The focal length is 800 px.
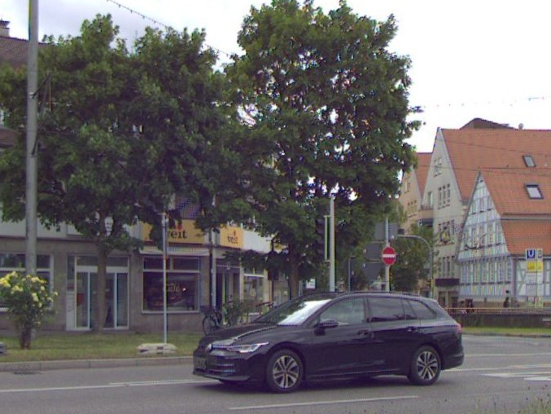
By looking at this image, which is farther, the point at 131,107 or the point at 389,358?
the point at 131,107

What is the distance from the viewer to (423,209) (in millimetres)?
80899

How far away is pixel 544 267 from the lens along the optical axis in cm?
5956

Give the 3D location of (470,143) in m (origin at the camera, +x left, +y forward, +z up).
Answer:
(-18.05, 78.00, 5.60)

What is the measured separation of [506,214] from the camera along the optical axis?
200ft

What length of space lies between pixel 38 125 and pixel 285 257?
9336 mm

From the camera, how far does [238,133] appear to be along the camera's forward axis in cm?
3062

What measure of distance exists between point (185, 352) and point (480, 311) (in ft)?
95.0

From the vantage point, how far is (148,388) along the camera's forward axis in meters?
11.1

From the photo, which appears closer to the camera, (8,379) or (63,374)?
(8,379)

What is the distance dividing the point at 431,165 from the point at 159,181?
5885 cm

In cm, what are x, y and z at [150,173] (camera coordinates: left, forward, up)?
(383, 2426, 99)

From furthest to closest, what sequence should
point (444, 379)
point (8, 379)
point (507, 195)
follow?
point (507, 195) → point (444, 379) → point (8, 379)

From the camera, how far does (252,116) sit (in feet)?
85.5

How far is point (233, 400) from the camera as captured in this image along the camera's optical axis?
10.0 metres

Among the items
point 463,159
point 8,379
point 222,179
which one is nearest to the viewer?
point 8,379

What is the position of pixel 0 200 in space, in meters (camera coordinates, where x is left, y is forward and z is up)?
(8.32, 23.65, 0.20)

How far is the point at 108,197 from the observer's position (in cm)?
2544

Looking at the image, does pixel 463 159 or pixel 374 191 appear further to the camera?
pixel 463 159

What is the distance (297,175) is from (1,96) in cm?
1137

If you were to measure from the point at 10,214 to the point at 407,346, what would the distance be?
1653 centimetres

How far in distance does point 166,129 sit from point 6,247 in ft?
35.4

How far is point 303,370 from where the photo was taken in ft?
38.4
